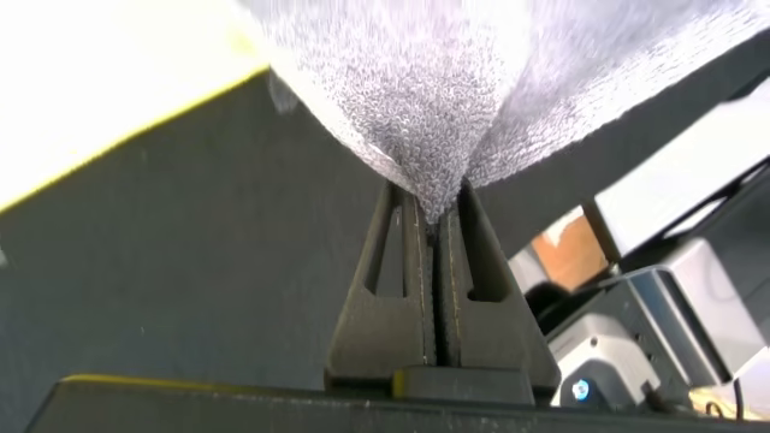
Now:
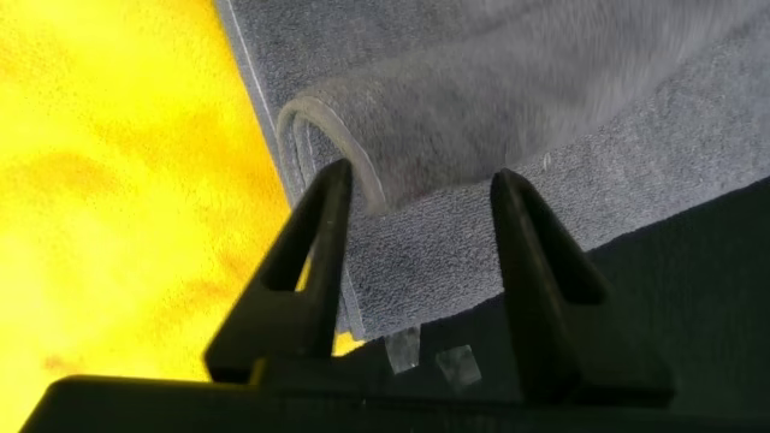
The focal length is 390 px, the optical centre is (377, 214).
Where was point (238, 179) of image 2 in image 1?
out of view
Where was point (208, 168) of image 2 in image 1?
out of view
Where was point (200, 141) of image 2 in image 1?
out of view
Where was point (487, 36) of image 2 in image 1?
out of view
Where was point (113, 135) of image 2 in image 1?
out of view
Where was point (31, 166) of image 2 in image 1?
out of view
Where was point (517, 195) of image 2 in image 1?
on the gripper
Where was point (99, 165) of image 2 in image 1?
out of view
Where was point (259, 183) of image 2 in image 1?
out of view
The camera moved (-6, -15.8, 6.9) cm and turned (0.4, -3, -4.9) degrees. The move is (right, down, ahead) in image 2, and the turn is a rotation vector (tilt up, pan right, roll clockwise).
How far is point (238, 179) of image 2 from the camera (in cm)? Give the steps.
In image 1: out of view, so can't triangulate
Depth by eye ≈ 16.7 cm
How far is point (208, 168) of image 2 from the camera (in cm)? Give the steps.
In image 1: out of view, so can't triangulate
Depth by eye ≈ 16.3 cm
